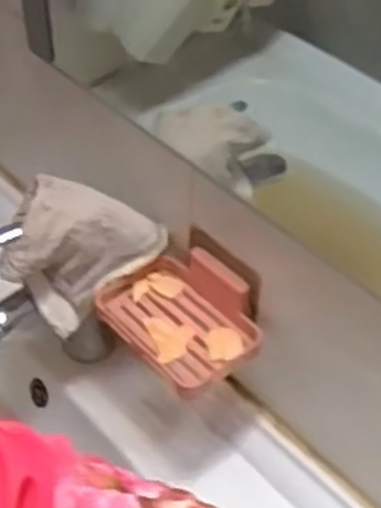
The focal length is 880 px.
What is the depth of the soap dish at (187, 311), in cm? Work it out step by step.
Edge pixels: (139, 356), (250, 267)
True span ≈ 11.8 cm
Span in the image = sqrt((250 - 139)^2 + (356 - 267)^2) = 142 px
Distance from the camera = focal length * true span / span in the image = 880 * 11.8 / 142 = 73.1 cm
